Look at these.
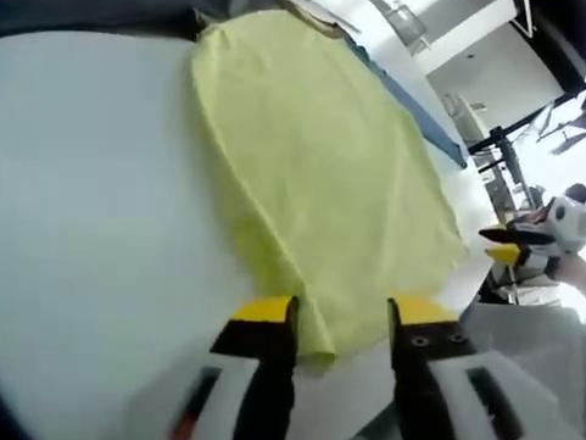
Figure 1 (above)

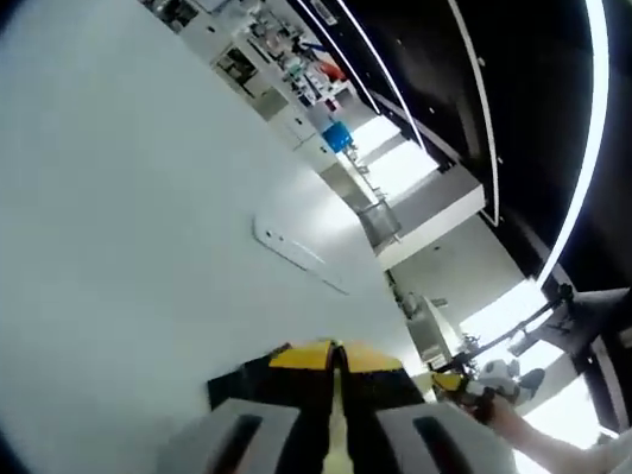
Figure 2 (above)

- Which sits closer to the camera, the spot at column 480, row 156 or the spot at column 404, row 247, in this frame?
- the spot at column 480, row 156
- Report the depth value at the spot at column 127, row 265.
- 17.0 cm
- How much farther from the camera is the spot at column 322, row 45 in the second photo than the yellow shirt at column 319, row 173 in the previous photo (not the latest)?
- 479.8 cm
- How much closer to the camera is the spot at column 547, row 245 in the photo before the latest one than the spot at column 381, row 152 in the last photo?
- 590.5 cm
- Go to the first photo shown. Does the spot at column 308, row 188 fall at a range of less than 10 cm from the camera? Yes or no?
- no
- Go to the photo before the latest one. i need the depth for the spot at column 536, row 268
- 22.8 cm
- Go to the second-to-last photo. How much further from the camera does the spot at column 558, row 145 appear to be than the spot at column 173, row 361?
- 96.7 cm
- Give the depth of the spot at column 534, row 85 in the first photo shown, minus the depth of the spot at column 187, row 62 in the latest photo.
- 202.4 cm
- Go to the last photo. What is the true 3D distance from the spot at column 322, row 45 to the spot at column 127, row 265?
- 686.7 cm
